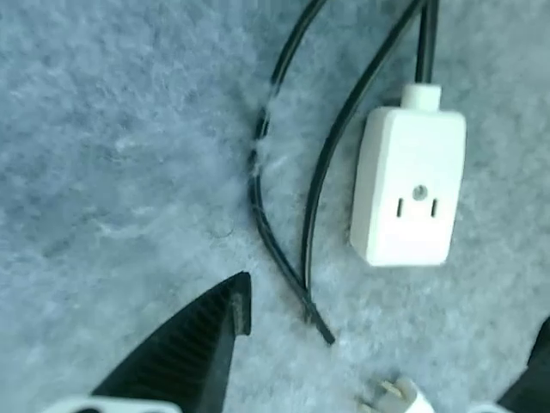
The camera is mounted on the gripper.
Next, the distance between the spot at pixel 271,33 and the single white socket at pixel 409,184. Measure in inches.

Somewhere around 2.4 in.

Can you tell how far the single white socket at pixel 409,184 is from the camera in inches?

Somewhere near 4.6 in.

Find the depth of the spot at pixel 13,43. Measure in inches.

The camera is 4.3 in from the spot at pixel 13,43.

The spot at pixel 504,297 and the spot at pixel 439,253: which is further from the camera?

I think the spot at pixel 504,297.

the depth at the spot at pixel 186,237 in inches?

I'd estimate 5.1 in.

